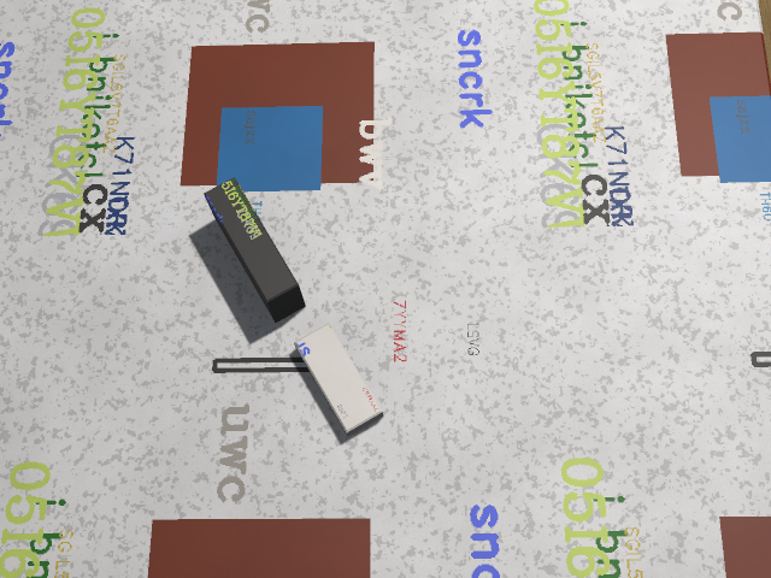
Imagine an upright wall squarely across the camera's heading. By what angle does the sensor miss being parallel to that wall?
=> 68 deg
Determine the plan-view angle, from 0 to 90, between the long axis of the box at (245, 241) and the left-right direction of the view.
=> 60 deg
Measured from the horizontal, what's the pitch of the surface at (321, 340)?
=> 0 deg
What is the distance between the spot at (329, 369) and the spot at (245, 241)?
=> 7 centimeters
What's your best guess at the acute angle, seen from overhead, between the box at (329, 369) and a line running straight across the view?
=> 60 deg
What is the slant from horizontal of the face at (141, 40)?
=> 0 deg
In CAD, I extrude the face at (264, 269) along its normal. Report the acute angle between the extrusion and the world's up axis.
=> 0 deg
